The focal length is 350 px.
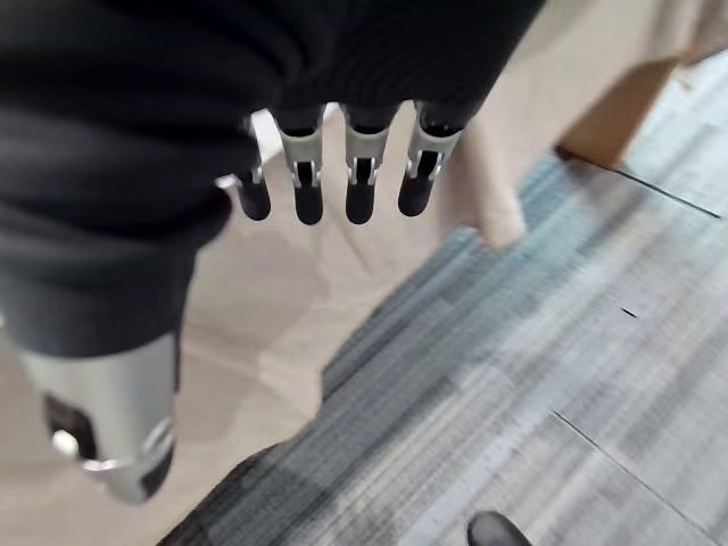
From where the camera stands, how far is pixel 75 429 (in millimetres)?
62

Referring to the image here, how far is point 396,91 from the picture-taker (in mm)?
75

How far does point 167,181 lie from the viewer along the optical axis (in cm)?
5.4

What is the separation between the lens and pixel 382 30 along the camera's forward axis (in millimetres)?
62

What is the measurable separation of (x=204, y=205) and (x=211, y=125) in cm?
1.3

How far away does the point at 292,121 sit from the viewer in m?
0.133

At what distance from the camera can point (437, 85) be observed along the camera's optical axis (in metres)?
0.076

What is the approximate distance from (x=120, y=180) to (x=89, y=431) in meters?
0.044

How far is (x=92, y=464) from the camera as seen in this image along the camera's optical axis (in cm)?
6.6

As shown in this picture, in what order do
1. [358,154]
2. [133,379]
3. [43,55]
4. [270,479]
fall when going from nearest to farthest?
[43,55] → [133,379] → [358,154] → [270,479]

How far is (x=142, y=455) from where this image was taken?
0.233 feet

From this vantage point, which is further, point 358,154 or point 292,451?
point 292,451

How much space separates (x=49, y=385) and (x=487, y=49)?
0.322 feet

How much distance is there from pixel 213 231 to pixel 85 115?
24 millimetres

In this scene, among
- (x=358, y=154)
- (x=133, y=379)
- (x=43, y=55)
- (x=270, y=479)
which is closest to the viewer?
(x=43, y=55)

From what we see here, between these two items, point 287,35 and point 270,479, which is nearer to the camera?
point 287,35

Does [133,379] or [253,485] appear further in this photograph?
[253,485]

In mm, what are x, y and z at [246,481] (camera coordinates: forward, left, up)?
(592, 181, -309)

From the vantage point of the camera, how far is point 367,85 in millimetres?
72

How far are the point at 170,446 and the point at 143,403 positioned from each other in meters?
0.017

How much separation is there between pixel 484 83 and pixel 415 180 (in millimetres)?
76

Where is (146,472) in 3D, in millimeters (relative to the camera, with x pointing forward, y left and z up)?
(78, 46, -39)

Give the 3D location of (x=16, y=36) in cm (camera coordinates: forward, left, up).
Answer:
(3.9, 3.8, 2.9)
